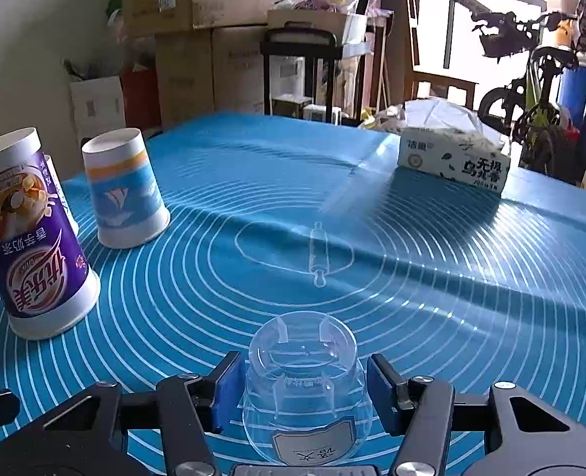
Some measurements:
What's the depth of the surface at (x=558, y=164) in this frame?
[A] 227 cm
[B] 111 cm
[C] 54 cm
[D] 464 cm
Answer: C
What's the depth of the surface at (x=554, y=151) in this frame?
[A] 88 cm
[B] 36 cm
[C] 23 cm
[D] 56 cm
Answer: D
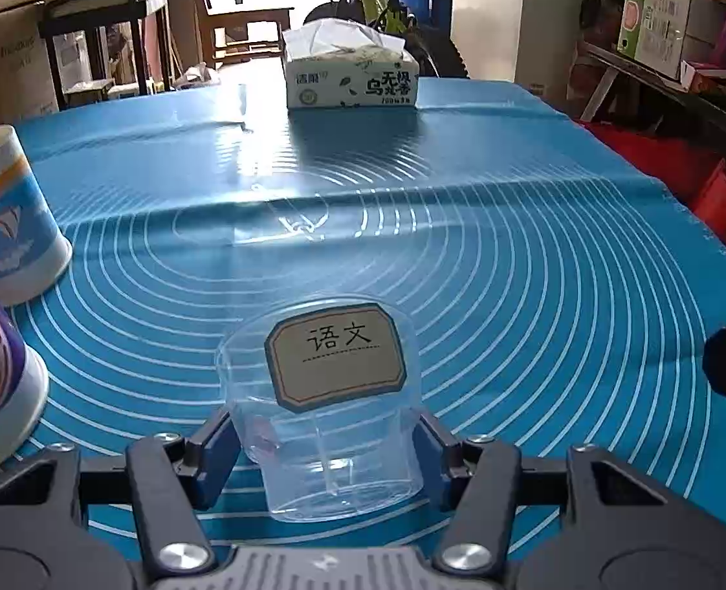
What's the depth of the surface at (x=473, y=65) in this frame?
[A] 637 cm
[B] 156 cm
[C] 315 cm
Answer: B
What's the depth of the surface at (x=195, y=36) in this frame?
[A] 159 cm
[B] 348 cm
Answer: A
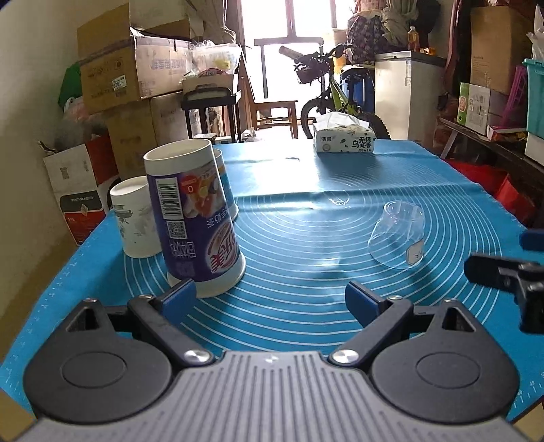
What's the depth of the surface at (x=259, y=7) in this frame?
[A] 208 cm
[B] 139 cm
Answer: A
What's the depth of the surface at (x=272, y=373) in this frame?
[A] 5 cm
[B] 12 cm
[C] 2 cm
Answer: A
